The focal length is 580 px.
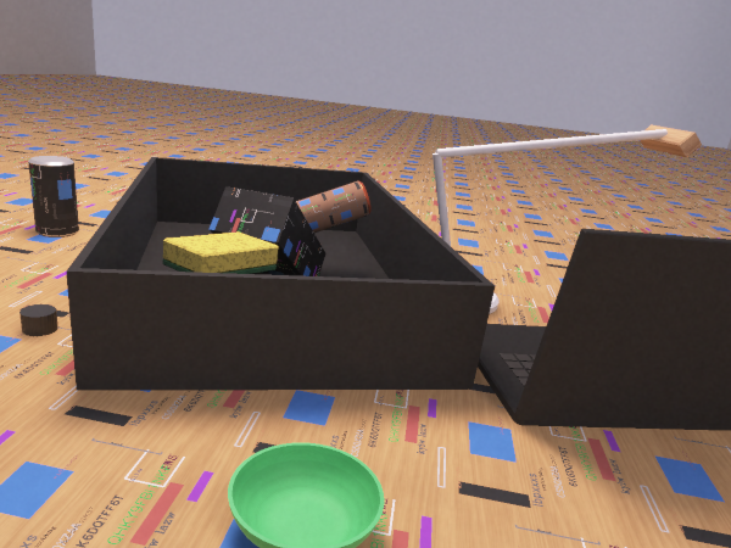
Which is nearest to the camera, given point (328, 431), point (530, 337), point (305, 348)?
point (328, 431)

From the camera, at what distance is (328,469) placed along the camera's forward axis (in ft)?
1.439

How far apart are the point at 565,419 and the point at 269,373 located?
294mm

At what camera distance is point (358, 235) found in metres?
1.133

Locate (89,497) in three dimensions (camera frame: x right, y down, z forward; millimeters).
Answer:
(-201, 162, 401)

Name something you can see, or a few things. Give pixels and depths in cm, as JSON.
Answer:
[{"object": "cap", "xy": [38, 319], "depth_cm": 60.7}, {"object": "can", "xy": [335, 206], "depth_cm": 84.5}, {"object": "laptop", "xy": [670, 337], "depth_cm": 53.4}]

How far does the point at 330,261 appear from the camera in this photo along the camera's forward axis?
96.5cm

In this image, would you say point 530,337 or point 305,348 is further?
point 530,337

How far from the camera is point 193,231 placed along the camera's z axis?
3.379 ft

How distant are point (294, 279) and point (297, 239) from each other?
0.672 ft

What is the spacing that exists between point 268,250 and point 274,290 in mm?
118

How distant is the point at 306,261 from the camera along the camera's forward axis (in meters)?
0.773

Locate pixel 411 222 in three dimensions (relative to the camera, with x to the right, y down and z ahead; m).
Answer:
(0.064, -0.073, 0.821)

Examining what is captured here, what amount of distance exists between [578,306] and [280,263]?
1.252ft

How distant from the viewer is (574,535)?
1.416 ft

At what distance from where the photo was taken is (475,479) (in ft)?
1.571

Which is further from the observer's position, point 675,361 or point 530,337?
point 530,337

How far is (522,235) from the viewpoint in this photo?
129.5 cm
